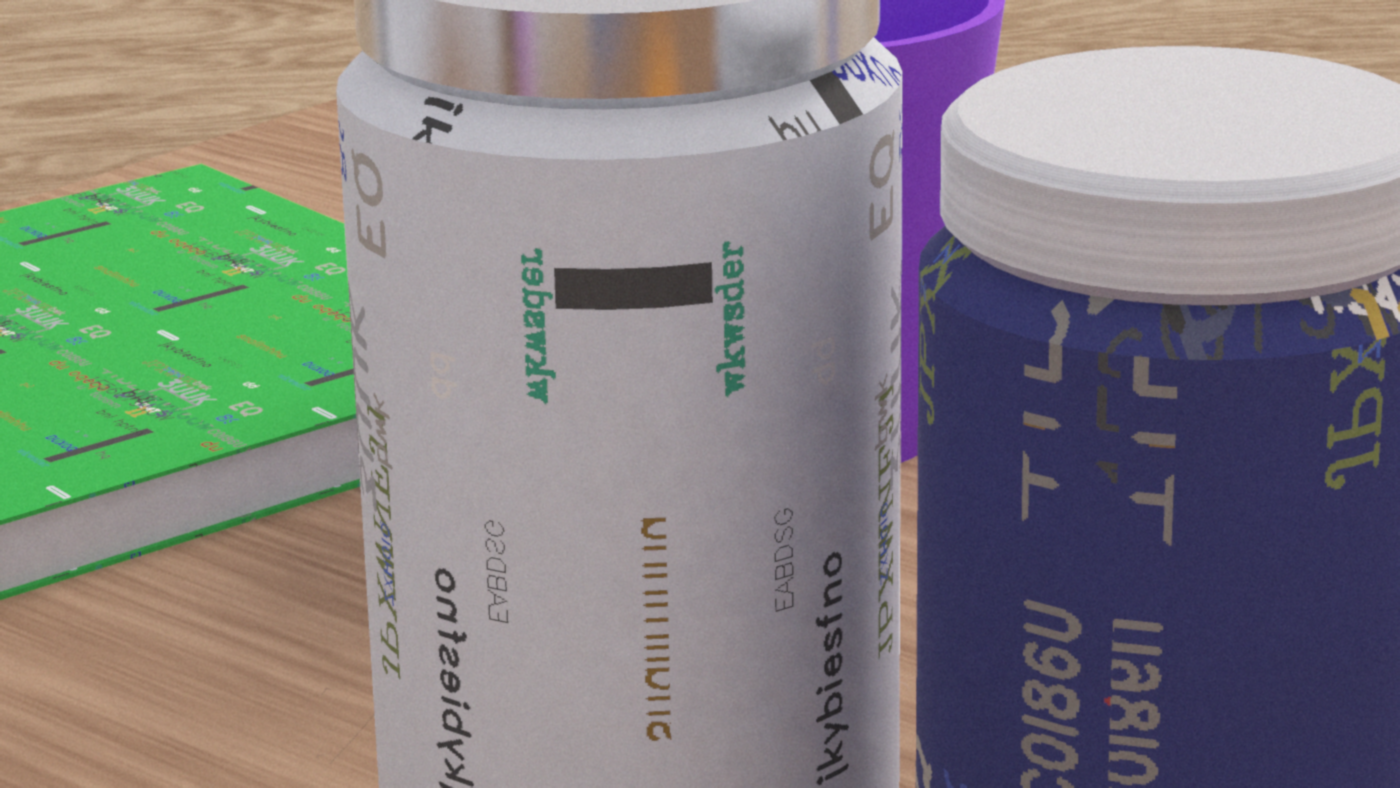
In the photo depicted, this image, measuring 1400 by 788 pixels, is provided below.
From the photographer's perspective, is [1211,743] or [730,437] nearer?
[1211,743]

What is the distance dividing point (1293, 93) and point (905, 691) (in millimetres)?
179

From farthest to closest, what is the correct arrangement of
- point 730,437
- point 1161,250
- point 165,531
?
1. point 165,531
2. point 730,437
3. point 1161,250

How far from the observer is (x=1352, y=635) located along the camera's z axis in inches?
15.60

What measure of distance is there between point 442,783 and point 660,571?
0.161 feet

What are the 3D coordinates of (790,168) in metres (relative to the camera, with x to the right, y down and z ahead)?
(0.012, -0.029, 0.422)

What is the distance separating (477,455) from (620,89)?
5.4 centimetres

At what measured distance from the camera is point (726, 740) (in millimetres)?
446

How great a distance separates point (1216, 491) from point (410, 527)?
0.118 m

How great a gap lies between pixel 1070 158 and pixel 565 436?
8.2 cm

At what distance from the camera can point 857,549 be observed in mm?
451

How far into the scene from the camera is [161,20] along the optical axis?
3.428m

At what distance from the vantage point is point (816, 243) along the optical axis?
42.8cm

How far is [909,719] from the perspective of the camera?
54.9 cm

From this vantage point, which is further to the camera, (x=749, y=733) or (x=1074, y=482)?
(x=749, y=733)

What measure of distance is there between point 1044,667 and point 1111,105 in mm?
69

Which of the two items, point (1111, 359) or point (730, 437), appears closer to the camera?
point (1111, 359)

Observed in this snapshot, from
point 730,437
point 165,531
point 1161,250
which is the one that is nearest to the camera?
point 1161,250

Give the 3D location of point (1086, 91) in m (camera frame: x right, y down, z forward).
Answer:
(0.048, -0.037, 0.409)

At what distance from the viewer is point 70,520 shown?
0.606 metres

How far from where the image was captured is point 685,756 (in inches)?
17.54

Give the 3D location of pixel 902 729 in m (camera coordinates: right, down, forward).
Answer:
(0.033, 0.055, 0.545)

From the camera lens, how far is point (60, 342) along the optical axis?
67.9 cm
